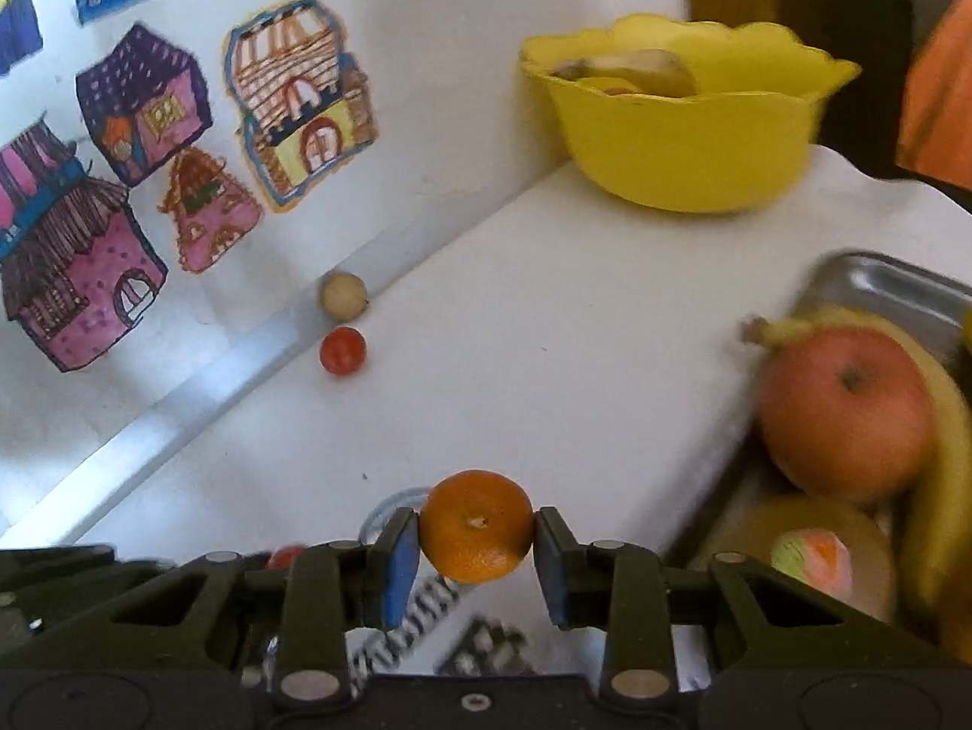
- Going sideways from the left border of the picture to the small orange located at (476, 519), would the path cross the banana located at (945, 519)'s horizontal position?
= no
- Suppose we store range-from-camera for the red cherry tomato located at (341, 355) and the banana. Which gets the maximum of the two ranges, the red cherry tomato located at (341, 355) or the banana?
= the red cherry tomato
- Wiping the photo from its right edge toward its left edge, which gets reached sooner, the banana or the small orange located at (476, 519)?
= the banana
